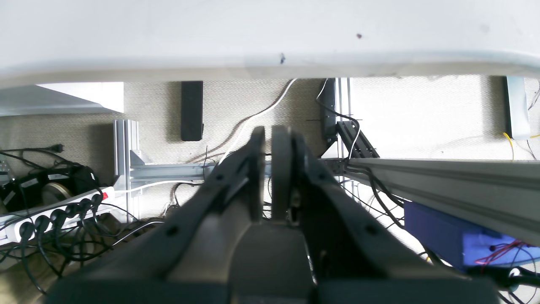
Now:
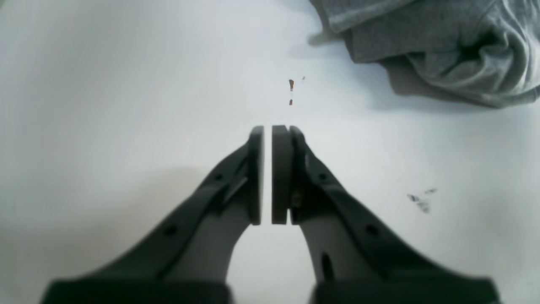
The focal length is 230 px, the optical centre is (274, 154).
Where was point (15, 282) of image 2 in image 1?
out of view
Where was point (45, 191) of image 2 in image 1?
out of view
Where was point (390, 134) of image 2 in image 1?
out of view
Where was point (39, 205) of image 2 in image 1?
out of view
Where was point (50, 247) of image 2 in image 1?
out of view
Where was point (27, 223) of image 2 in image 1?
out of view
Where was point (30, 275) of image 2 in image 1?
out of view
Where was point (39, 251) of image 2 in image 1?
out of view
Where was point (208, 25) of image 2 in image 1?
out of view
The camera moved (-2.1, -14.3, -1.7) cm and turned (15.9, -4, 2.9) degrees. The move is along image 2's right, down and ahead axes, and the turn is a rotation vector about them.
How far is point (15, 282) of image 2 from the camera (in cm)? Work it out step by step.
In image 1: out of view, so can't triangulate
Estimated depth ≈ 17.9 cm
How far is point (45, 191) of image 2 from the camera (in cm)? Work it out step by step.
In image 1: out of view, so can't triangulate
Estimated depth ≈ 19.8 cm
